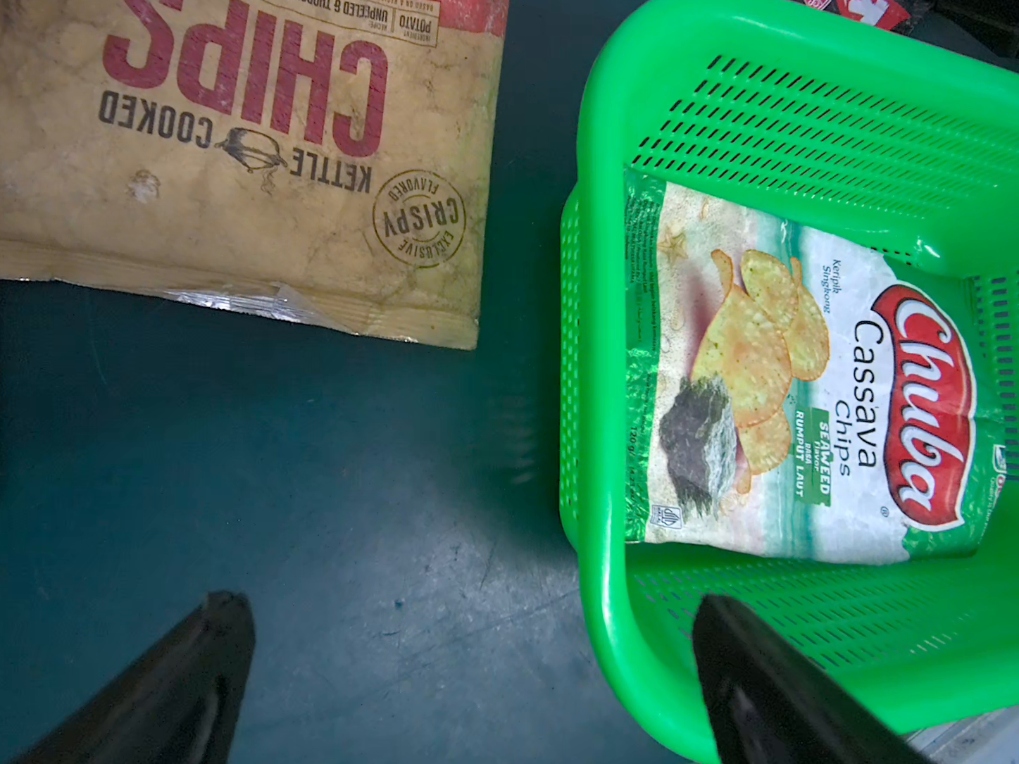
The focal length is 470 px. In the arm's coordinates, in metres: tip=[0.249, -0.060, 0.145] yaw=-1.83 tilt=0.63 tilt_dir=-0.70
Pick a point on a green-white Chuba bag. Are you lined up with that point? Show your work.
Green-white Chuba bag: pixel (829, 399)
Spot straight below the gripper: (390, 499)
Gap right in the image ≈ 0.250 m
Gap up in the image ≈ 0.044 m
Image right, in the arm's axes = (cos(yaw), sin(yaw)) = (cos(-1.83), sin(-1.83)) = (-0.256, -0.967)
Image up, in the arm's axes = (-sin(yaw), cos(yaw)) = (0.967, -0.256)
Move = gap right × image right + gap up × image up = 0.250 × (-0.256, -0.967) + 0.044 × (0.967, -0.256) = (-0.021, -0.253) m
New position = tip + move = (0.249, -0.060) + (-0.021, -0.253) = (0.228, -0.313) m
Distance to move = √((-0.021)² + (-0.253)²) = 0.254 m
Lined up (within 0.02 m)? 0.254 ≥ 0.02, so no
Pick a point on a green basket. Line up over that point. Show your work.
Green basket: pixel (603, 129)
Spot straight below the gripper: (390, 499)
Gap right in the image ≈ 0.056 m
Gap up in the image ≈ 0.128 m
Image right, in the arm's axes = (cos(yaw), sin(yaw)) = (cos(-1.83), sin(-1.83)) = (-0.256, -0.967)
Image up, in the arm's axes = (-sin(yaw), cos(yaw)) = (0.967, -0.256)
Move = gap right × image right + gap up × image up = 0.056 × (-0.256, -0.967) + 0.128 × (0.967, -0.256) = (0.109, -0.087) m
New position = tip + move = (0.249, -0.060) + (0.109, -0.087) = (0.358, -0.147) m
Distance to move = √(0.109² + (-0.087)²) = 0.139 m
Lined up to begin with (within 0.02 m)? 0.139 ≥ 0.02, so no
